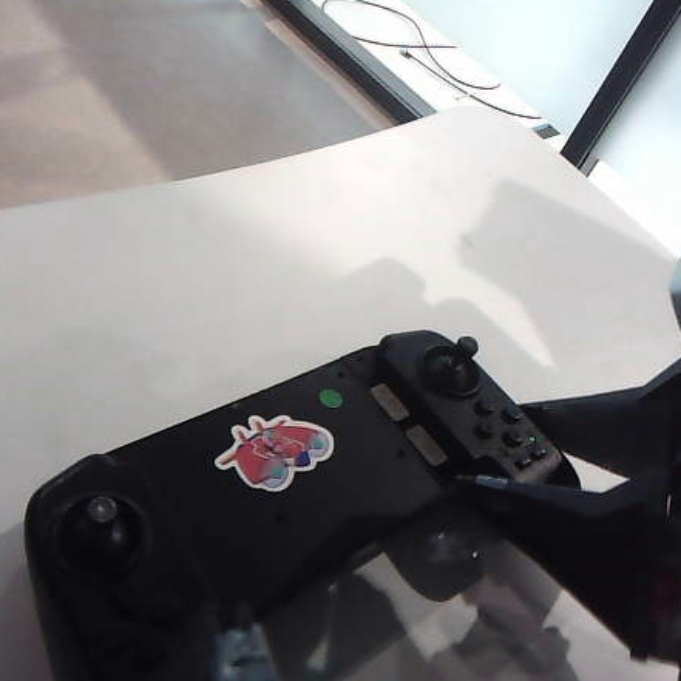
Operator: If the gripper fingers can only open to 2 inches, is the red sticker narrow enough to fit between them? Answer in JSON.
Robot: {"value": true}
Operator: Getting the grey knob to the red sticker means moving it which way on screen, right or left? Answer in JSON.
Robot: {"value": "right"}
